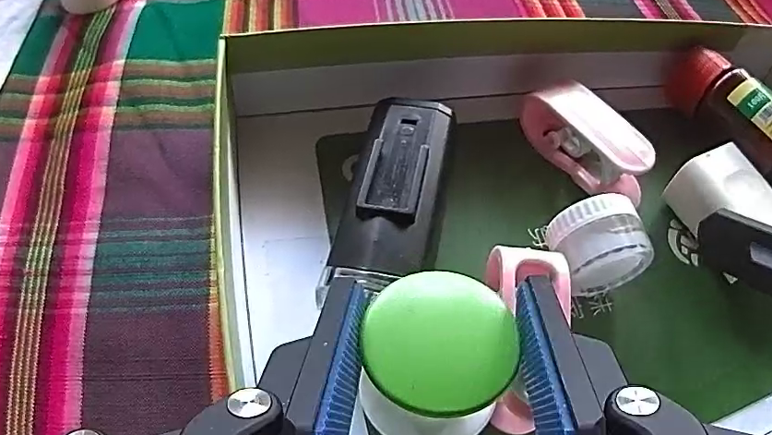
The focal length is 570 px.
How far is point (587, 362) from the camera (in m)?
0.089
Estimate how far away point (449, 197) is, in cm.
17.4
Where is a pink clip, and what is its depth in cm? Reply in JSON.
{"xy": [574, 129], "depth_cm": 17.1}
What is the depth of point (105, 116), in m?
0.172
